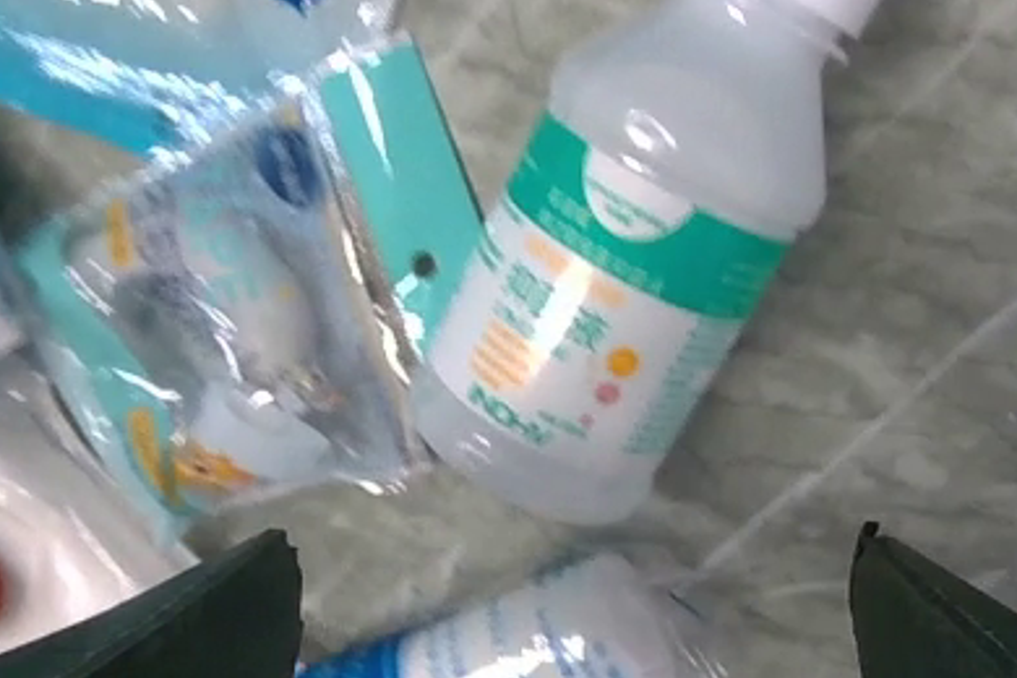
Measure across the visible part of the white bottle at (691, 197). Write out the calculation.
Real size: about 3.9 cm
Opposite edges: (542, 122), (785, 244)
Size in the image = sqrt((785 - 542)^2 + (244 - 122)^2) = 272 px
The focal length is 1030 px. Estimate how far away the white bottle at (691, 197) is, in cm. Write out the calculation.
Depth = focal length * real size / size in the image = 1030 * 3.9 / 272 = 14.8 cm
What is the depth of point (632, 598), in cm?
19.1
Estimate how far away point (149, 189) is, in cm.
19.4
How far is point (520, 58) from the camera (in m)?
0.182
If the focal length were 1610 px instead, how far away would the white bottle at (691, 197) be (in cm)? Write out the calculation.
Depth = focal length * real size / size in the image = 1610 * 3.9 / 272 = 23.1 cm
